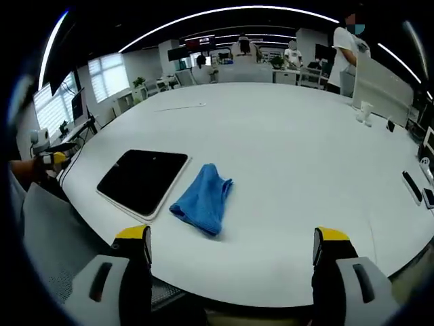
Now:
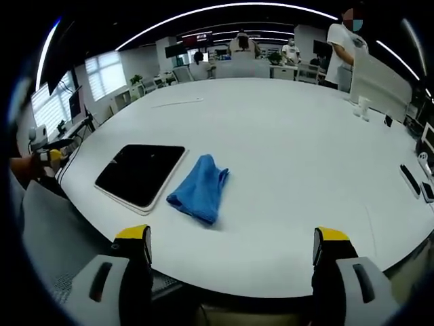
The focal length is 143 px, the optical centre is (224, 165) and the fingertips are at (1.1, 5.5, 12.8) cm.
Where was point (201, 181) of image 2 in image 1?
[204, 191]
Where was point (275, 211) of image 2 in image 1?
[278, 221]
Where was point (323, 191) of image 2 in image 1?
[324, 198]
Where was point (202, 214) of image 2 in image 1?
[205, 225]
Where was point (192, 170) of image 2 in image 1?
[195, 180]
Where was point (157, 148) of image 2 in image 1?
[160, 154]
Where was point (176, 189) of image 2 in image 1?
[179, 199]
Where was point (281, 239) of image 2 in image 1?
[283, 247]
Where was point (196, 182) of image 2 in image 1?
[199, 192]
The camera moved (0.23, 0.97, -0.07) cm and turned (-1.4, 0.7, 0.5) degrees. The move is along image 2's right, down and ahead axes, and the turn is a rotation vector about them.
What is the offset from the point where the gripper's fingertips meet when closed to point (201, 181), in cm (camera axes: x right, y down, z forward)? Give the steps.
Same point in image 1: (204, 191)
Lens distortion: small
Without the rotation = (204, 191) rotated by (1.4, -0.7, -0.5) degrees = (203, 188)
Shift in y = 188 − 181 = 7 px, too small to triangulate
Depth by eye ≈ 20.0 cm
Right of the camera = (x − centre x) × depth ÷ focal length = (201 − 224) × 20.0 ÷ 143 = -3.2 cm
Down from the camera = (y − centre y) × depth ÷ focal length = (181 − 165) × 20.0 ÷ 143 = 2.2 cm
Offset = (right, down, depth) − fingertips = (-3.2, 2.2, 20.0) − (1.1, 5.5, 12.8) = (-4.3, -3.3, 7.2) cm
Would the fingertips close on that exact spot? no
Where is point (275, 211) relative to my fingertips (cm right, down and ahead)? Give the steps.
Same point in image 1: (278, 221)
Lens distortion: too large to triangulate
Depth by eye ≈ 17.7 cm
Right of the camera ≈ 6.9 cm
Down from the camera ≈ 6.2 cm
Offset = (right, down, depth) − fingertips = (6.9, 6.2, 17.7) − (1.1, 5.5, 12.8) = (5.8, 0.7, 4.9) cm
Would the fingertips close on that exact spot? no
